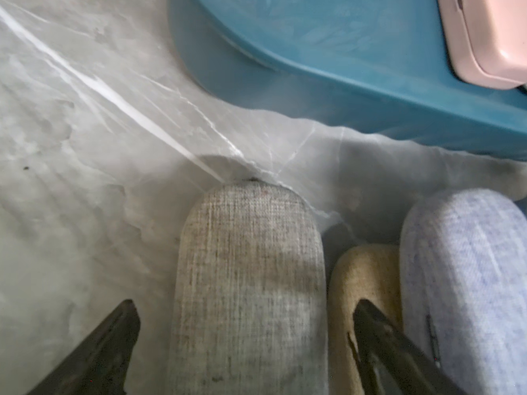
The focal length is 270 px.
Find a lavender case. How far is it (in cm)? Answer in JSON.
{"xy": [475, 281], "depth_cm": 8.6}
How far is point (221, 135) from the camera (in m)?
0.136
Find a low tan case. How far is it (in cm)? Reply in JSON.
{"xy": [360, 272], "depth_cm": 12.0}
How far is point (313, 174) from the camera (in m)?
0.149
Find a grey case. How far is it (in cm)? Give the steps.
Location: (248, 260)
Edge pixels: (175, 293), (326, 293)
Apparent span = 326 - 175 = 151 px
Real span ≈ 5.6 cm
Distance = focal length × real span / apparent span = 270 × 5.6 / 151 = 10.0 cm
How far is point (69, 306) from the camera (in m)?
0.104
